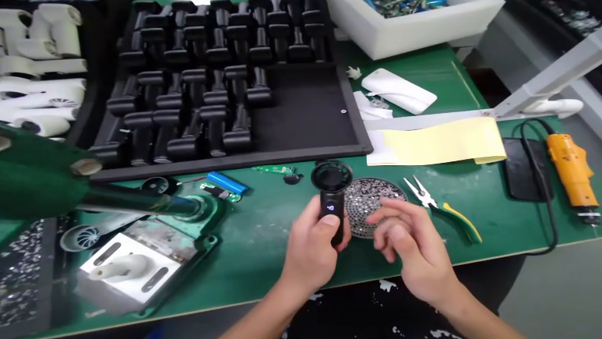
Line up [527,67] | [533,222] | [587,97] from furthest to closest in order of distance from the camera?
[527,67] > [587,97] > [533,222]

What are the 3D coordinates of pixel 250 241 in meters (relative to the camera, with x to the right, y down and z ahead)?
(-0.071, 0.140, 0.390)

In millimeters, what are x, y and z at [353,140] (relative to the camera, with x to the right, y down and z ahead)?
(90, -66, 407)

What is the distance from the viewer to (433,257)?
0.234 meters

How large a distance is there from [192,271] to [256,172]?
20.1cm

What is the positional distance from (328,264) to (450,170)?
0.294 meters

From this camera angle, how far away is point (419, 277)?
0.774ft

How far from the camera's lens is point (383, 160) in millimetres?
398

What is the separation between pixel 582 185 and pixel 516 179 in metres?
0.100

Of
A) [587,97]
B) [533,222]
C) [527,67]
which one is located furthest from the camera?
[527,67]

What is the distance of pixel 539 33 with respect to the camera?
1.489 feet

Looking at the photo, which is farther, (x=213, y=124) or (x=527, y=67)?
(x=527, y=67)

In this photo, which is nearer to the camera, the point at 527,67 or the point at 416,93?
the point at 416,93

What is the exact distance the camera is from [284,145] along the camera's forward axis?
413 mm

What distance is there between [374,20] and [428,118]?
0.269 metres

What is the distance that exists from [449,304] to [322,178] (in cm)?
21.9

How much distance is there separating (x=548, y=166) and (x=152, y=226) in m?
0.649

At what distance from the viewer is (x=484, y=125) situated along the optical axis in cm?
35.2

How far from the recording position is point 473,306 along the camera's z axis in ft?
0.784

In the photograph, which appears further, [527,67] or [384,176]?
[527,67]

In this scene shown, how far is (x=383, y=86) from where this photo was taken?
1.496 ft

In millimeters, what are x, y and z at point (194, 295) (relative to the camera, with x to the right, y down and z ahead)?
(-140, 228, 379)

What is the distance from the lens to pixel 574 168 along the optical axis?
32.9 centimetres
